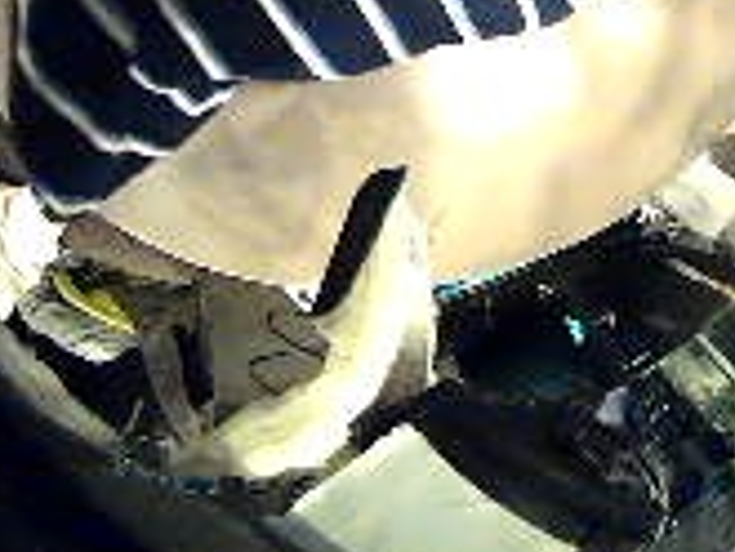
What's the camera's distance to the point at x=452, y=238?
10.2 inches

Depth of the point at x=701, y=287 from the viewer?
14.9 inches

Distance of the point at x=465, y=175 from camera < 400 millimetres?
yes

